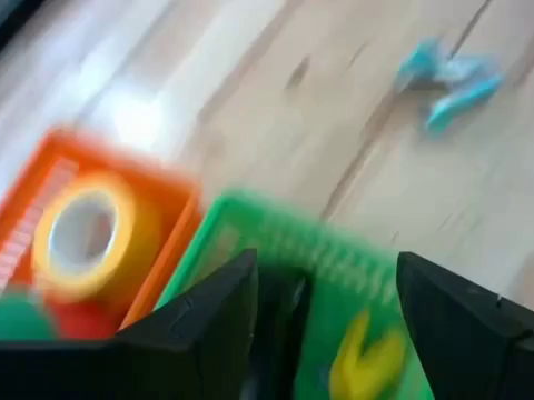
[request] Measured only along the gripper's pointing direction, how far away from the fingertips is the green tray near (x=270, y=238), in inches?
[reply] 2.9 in
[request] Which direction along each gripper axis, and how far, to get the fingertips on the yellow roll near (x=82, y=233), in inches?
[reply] 5.3 in to the left, 1.2 in down and 3.7 in forward
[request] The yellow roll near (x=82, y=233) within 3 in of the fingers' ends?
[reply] no
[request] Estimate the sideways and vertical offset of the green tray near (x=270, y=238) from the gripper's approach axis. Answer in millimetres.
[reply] 23 mm to the left and 25 mm down
